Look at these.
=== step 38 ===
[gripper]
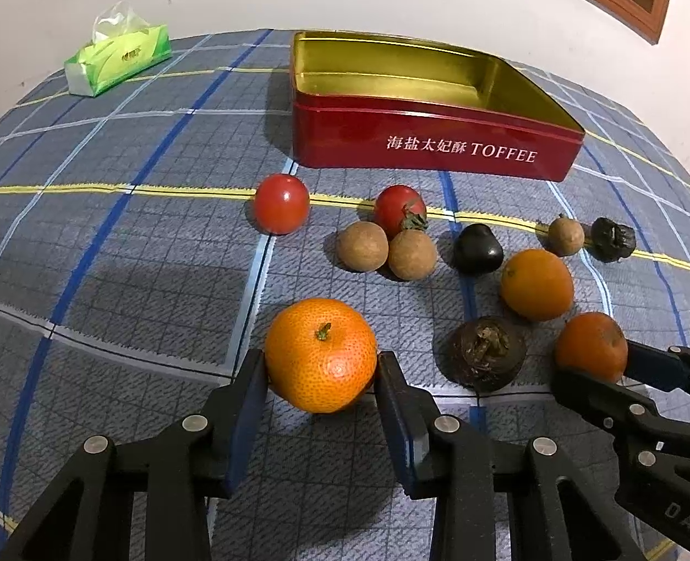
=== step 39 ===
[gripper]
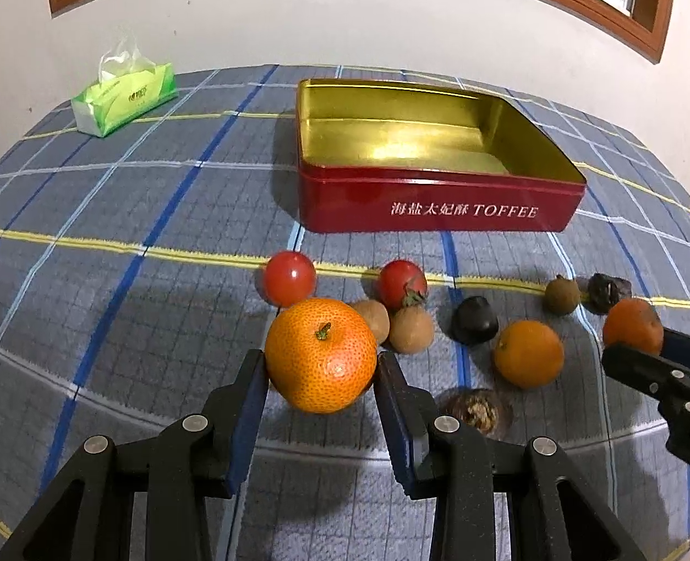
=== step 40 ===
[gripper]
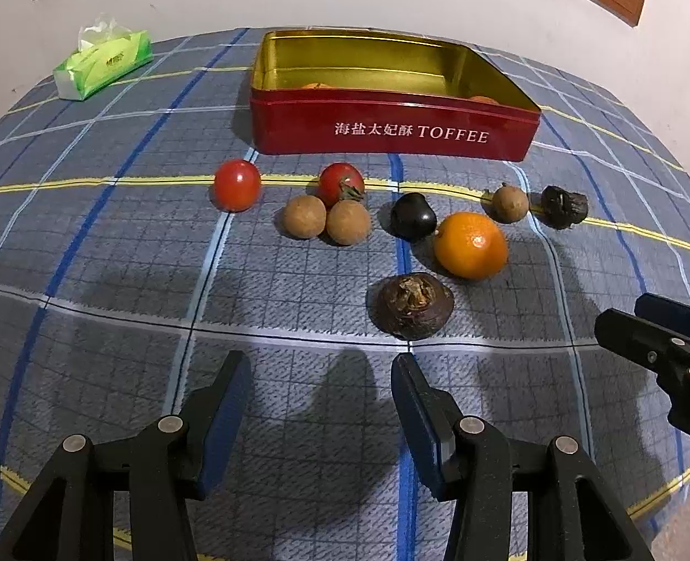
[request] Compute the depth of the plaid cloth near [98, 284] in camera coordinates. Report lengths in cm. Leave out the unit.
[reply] 15.7
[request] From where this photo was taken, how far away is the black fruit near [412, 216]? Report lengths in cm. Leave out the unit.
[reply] 18.0
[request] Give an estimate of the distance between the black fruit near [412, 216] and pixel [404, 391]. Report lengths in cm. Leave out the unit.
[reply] 10.6
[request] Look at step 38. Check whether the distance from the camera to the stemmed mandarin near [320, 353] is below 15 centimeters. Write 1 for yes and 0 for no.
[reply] 1
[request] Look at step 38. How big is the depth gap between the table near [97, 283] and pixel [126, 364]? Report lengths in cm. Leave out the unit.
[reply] 2.1
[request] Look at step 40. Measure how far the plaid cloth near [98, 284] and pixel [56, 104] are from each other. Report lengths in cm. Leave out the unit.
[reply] 39.9
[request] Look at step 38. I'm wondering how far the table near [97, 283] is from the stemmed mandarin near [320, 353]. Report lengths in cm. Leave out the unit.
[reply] 13.2
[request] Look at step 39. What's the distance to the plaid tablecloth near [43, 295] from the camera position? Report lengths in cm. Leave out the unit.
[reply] 17.2
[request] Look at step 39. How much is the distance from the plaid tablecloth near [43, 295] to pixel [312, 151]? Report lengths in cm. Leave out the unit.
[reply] 26.0
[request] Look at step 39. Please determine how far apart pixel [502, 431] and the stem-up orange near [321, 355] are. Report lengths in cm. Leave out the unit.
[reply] 9.8
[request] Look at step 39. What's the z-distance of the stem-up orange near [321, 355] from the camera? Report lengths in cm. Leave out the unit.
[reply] 10.3
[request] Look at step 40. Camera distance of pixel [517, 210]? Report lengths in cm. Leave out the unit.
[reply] 19.7
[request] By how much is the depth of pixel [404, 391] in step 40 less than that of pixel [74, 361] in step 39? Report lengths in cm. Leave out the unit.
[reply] 4.7
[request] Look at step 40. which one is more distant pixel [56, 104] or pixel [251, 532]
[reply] pixel [56, 104]
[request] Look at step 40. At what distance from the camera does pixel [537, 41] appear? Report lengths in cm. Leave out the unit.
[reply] 56.2
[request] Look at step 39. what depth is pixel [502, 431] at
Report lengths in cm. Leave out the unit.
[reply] 13.4
